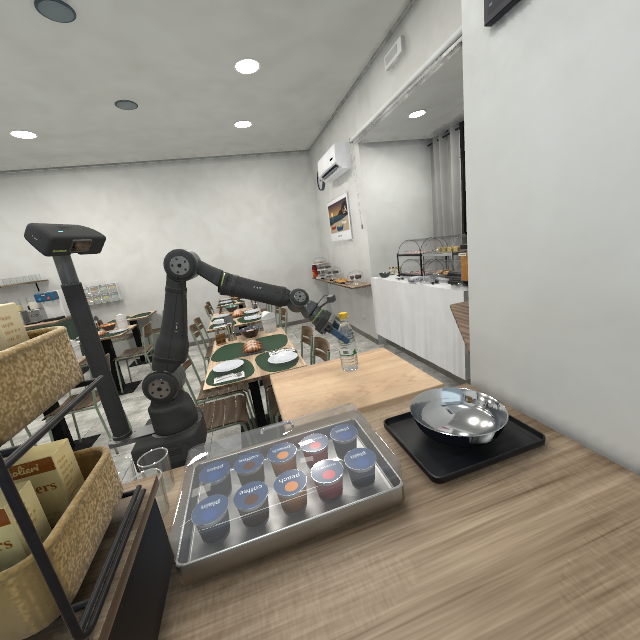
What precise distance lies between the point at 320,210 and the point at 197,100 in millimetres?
2595

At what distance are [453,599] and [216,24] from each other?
10.554 ft

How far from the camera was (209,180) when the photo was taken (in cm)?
497.3

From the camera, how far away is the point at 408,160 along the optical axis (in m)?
3.702

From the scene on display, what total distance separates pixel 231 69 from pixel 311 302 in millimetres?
2852

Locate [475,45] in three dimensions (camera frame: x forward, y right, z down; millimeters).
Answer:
(730, 377, -665)

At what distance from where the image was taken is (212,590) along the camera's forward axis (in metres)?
0.484

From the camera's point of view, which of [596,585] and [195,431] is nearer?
[596,585]

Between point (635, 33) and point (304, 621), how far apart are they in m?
1.008

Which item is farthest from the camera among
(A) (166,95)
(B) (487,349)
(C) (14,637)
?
(A) (166,95)

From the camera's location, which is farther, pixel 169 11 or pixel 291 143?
pixel 291 143

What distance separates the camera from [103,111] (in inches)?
122.04

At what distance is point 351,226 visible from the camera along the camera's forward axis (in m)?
4.151

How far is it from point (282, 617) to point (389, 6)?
11.019 feet

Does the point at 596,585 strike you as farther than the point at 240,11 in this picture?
No

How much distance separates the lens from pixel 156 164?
15.525ft

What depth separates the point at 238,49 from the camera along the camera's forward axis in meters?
2.472

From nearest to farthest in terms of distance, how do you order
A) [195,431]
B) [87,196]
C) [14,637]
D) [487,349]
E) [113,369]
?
[14,637] → [487,349] → [195,431] → [113,369] → [87,196]

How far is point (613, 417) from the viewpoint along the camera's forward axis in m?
0.601

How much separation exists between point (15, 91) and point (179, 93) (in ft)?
4.319

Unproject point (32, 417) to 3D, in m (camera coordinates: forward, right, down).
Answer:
(0.311, -0.297, 0.101)

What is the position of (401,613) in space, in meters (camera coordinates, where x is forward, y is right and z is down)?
(0.420, 0.114, 0.409)

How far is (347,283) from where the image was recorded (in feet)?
13.766
